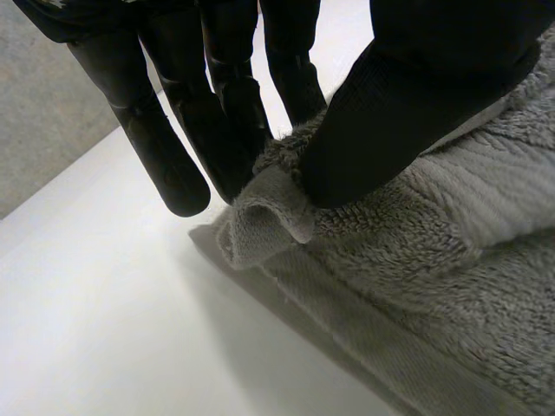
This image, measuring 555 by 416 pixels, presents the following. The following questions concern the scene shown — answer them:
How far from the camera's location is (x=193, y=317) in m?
0.181

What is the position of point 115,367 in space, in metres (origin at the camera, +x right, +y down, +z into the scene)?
(-0.089, 0.086, 0.186)

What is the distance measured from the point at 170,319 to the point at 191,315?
1.5 cm

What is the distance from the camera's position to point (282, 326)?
0.153m

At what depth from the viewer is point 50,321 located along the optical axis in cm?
25.0

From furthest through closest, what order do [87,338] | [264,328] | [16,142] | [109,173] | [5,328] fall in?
[16,142] > [109,173] > [5,328] > [87,338] > [264,328]

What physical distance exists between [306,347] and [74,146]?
0.543 metres

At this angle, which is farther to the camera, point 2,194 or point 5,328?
point 2,194

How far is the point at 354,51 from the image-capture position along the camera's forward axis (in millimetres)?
301

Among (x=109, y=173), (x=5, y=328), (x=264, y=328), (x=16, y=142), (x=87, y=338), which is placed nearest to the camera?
(x=264, y=328)

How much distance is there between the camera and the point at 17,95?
18.81 inches

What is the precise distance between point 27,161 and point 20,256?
0.692 ft

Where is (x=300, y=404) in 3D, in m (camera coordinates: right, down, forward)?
(0.008, 0.073, 0.128)

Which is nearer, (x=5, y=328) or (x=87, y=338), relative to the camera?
(x=87, y=338)

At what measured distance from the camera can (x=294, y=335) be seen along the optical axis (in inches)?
5.80

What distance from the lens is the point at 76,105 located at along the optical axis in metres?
0.520

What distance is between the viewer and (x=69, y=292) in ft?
0.864

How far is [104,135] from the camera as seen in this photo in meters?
0.555

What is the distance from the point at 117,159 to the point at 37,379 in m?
0.284

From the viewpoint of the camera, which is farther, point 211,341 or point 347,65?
point 347,65

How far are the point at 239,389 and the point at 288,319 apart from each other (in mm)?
35

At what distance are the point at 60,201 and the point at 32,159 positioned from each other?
0.460 feet

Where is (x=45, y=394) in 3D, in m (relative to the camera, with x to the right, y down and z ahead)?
(-0.137, 0.109, 0.199)
